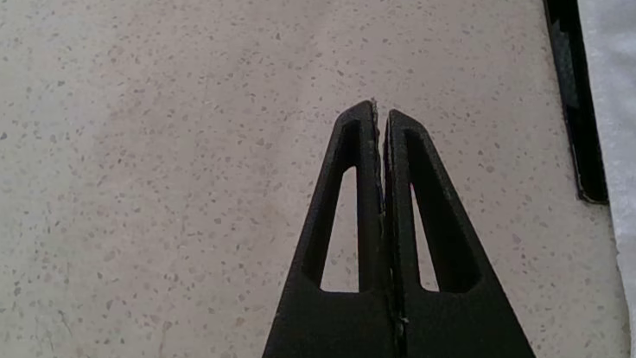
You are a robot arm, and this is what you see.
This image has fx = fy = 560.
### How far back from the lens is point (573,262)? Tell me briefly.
257 millimeters.

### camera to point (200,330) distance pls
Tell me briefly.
Around 237 millimeters.

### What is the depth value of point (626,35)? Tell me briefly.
About 308 millimeters from the camera.

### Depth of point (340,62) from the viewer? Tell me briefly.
The camera is 299 millimeters from point (340,62).

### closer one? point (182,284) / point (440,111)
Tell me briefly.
I'd say point (182,284).

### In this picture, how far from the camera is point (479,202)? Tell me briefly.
The camera is 268 millimeters from point (479,202).

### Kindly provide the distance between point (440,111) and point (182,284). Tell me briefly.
About 152 millimeters.

